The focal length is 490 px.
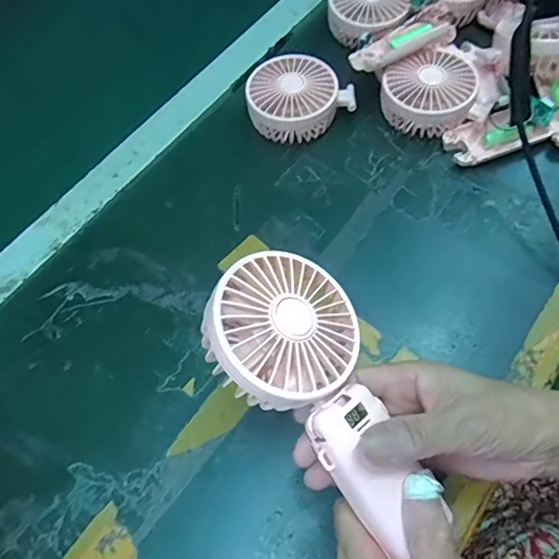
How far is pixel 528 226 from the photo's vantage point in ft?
1.41

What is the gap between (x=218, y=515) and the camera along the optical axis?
34.4 cm

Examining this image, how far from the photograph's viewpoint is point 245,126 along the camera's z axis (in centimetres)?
51.0

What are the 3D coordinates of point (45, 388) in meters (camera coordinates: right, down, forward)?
(-0.187, 0.087, 0.394)

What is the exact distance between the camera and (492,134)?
461 millimetres

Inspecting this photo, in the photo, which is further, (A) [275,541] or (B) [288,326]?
(A) [275,541]

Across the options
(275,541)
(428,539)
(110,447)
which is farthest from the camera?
(110,447)

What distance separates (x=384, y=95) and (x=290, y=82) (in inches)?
3.57

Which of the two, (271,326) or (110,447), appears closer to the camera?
(271,326)

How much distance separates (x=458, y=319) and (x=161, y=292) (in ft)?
0.81

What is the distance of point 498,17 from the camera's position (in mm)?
559

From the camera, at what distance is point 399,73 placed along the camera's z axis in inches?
18.54

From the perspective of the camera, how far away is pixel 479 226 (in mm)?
437

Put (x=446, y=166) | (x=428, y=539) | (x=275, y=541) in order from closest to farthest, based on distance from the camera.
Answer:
(x=428, y=539) < (x=275, y=541) < (x=446, y=166)

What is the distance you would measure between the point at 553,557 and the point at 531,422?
0.431 feet

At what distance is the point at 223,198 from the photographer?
470 millimetres

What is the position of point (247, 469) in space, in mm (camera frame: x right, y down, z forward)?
(-23, 137, 357)

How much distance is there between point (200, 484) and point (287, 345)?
157 millimetres

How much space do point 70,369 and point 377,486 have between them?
26.5 centimetres

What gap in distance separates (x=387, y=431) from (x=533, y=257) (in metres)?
0.25

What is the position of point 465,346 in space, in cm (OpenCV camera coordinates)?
(14.5, 5.2, 38.7)

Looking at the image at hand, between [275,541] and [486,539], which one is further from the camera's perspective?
[486,539]

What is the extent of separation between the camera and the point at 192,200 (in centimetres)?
47.4
